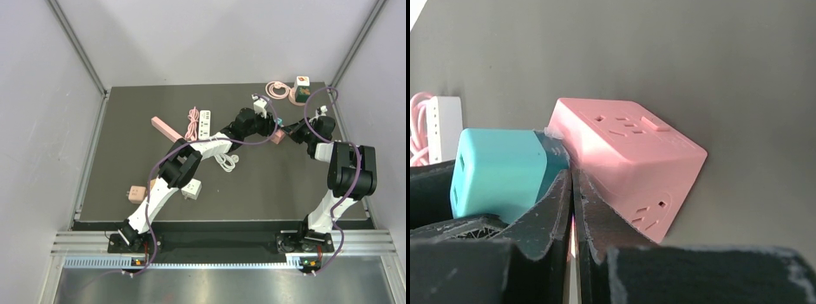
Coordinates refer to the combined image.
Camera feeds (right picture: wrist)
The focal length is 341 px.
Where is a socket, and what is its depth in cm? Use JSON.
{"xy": [631, 158], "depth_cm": 14.0}
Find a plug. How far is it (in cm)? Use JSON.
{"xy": [498, 171], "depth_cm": 13.5}
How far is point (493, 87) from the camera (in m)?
0.363
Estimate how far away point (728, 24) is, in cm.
16.1
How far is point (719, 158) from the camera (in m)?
0.166
